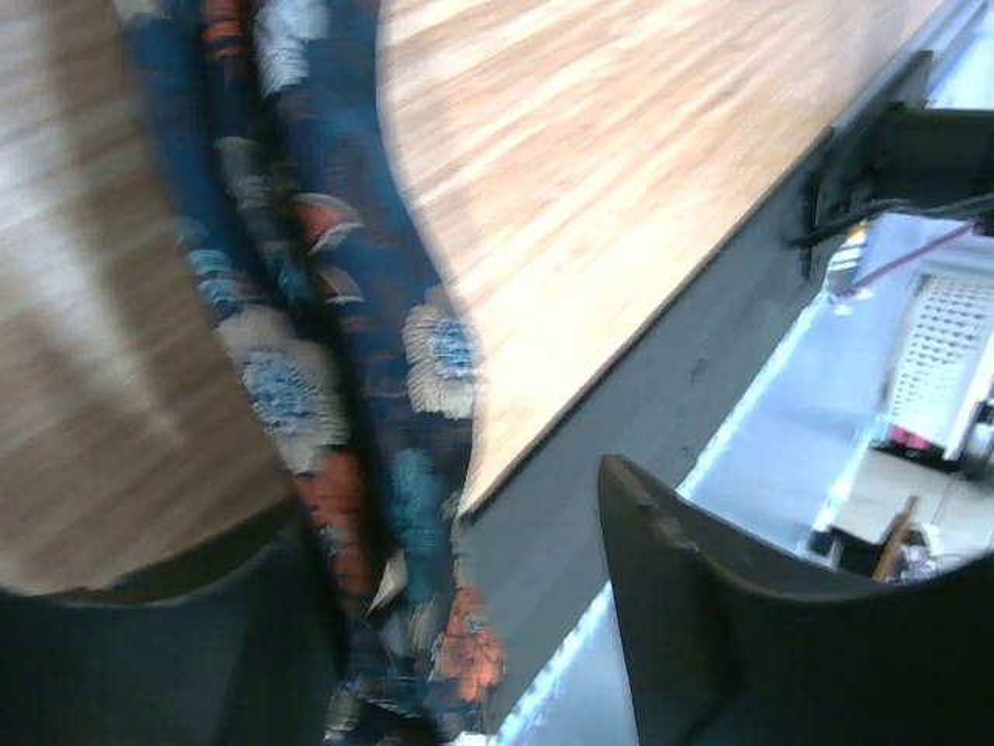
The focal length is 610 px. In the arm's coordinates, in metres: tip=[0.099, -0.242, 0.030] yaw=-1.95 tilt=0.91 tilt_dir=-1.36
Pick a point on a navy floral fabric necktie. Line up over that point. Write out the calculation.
Navy floral fabric necktie: pixel (347, 341)
Spot straight below the gripper: (424, 421)
Offset right in the image ~ -0.042 m
Offset up in the image ~ 0.044 m
Image right, in the arm's axes = (cos(yaw), sin(yaw)) = (cos(-1.95), sin(-1.95)) = (-0.370, -0.929)
Image up, in the arm's axes = (-sin(yaw), cos(yaw)) = (0.929, -0.370)
Move = offset right * image right + offset up * image up = -0.042 * (-0.370, -0.929) + 0.044 * (0.929, -0.370) = (0.056, 0.023) m
Goal = tip + move = (0.099, -0.242) + (0.056, 0.023) = (0.155, -0.219) m
Distance to move = sqrt(0.056**2 + 0.023**2) = 0.061 m
Lined up before moving (within 0.02 m)? 0.061 >= 0.02, so no
